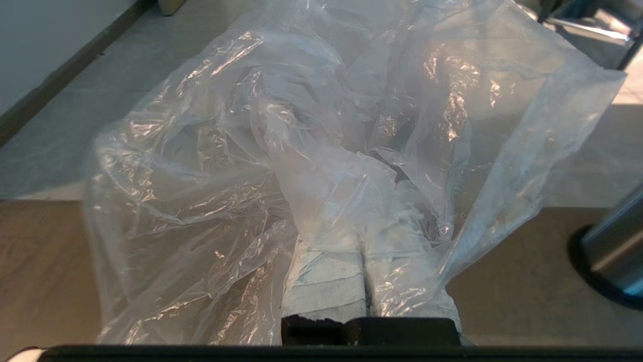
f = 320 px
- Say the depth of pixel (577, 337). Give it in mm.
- 684 millimetres
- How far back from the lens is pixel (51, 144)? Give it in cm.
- 111.9 centimetres
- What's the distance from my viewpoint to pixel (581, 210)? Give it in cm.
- 90.5 centimetres
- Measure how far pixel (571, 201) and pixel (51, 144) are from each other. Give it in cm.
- 167.9 centimetres
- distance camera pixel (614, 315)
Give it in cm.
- 71.2 centimetres
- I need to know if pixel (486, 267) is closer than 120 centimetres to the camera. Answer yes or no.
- Yes
